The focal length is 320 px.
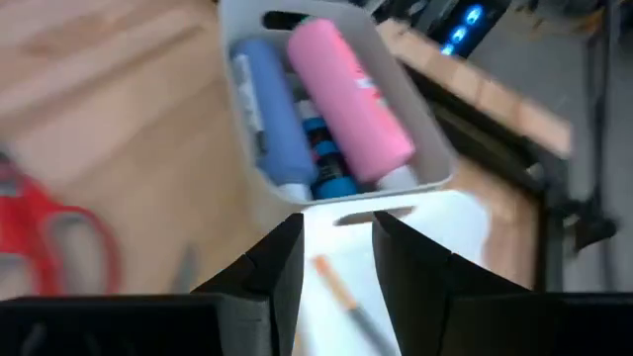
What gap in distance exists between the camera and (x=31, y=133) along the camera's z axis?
0.231 m

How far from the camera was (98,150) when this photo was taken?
239 mm

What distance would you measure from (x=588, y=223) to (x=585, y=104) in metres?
2.759

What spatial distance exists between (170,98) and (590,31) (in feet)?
14.560

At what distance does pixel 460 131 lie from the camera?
34.8 cm

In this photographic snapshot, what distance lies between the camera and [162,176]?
0.798 ft

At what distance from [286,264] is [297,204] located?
0.102 m

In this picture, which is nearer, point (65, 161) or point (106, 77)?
point (65, 161)

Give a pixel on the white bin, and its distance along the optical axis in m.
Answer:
(429, 138), 0.238 m

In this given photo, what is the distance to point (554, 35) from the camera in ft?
9.631

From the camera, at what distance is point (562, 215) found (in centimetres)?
32.2

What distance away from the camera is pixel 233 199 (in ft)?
0.820

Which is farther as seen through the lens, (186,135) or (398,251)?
(186,135)

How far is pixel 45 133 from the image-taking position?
234 millimetres

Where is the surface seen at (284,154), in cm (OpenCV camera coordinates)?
(-2.1, -1.5, 22.3)

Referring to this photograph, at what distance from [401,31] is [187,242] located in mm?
413

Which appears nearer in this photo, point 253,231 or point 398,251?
point 398,251

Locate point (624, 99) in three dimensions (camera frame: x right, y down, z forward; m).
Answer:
(2.523, -0.629, 2.586)
